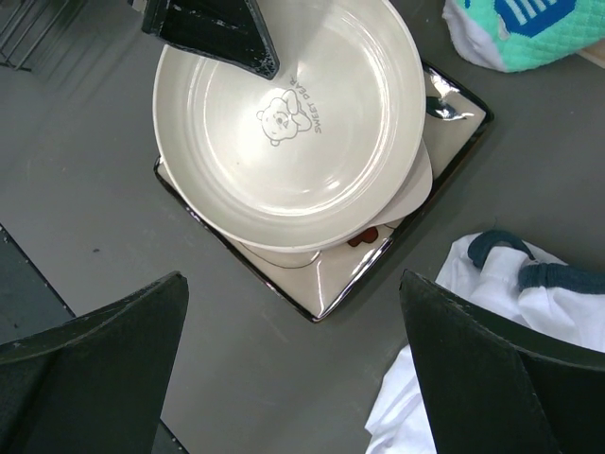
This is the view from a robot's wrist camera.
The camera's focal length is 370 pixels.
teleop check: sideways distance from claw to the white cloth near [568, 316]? Right by 6.1 inches
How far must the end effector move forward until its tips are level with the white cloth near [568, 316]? Approximately 0.6 inches
